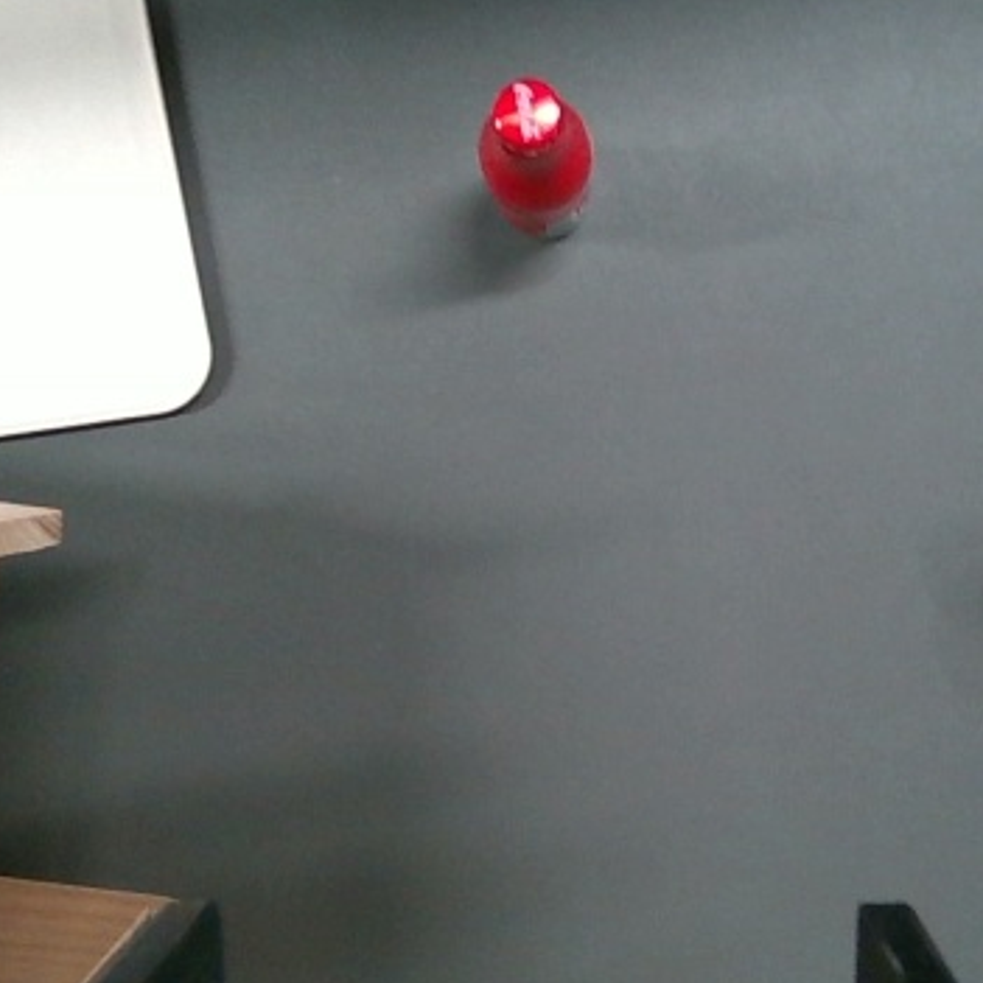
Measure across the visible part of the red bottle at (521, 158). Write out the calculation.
Physical span ≈ 5.0 cm
Opposite edges: (480, 158), (592, 158)
Span in pixels = 592 - 480 = 112 px
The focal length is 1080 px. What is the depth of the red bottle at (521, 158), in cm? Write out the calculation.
Distance = focal length × physical span / span in pixels = 1080 × 5.0 / 112 = 48.2 cm
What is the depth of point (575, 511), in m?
0.633
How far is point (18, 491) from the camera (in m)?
0.621
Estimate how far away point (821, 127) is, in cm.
60.5
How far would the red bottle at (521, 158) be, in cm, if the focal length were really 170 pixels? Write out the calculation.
Distance = focal length × physical span / span in pixels = 170 × 5.0 / 112 = 7.6 cm
